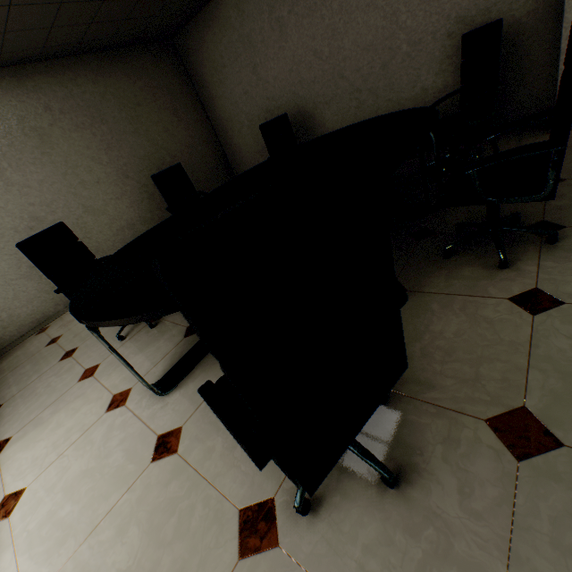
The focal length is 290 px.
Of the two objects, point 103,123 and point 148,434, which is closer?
point 148,434

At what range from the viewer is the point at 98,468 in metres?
1.66

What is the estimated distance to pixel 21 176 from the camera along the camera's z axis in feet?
12.9

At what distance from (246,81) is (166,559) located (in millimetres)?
6095

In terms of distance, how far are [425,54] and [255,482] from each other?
4692 millimetres

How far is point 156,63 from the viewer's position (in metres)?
5.15

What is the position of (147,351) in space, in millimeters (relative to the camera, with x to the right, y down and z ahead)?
(-1228, 580, 2527)

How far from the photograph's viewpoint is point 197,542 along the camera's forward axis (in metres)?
1.16

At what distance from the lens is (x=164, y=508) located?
1321mm

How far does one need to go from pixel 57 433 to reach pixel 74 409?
0.19 metres

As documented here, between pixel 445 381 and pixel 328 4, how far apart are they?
15.6ft

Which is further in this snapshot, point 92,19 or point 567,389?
point 92,19

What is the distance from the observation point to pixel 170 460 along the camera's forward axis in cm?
152

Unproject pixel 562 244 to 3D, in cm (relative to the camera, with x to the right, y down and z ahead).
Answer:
(166, -25, 172)

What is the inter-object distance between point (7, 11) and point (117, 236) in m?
2.77

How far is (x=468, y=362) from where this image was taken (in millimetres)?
1342

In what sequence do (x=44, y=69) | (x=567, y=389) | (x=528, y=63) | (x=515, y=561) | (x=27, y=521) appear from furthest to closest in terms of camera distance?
(x=44, y=69) > (x=528, y=63) > (x=27, y=521) > (x=567, y=389) > (x=515, y=561)

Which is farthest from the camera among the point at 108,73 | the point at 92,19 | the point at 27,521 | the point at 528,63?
the point at 108,73

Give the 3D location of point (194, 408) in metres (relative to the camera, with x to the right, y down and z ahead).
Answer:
(-0.56, 0.76, 1.76)

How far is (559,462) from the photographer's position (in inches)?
37.3

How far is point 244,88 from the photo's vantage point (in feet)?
16.9

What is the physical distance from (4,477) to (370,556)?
238 cm
